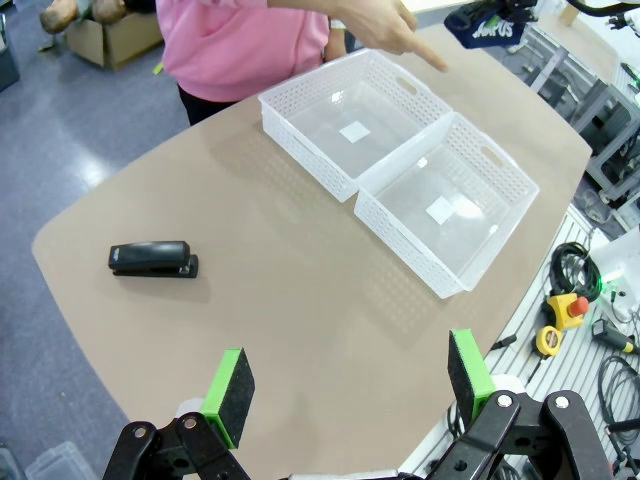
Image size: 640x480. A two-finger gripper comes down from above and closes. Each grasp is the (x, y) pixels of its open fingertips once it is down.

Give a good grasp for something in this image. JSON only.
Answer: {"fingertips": [[153, 286], [161, 238]]}

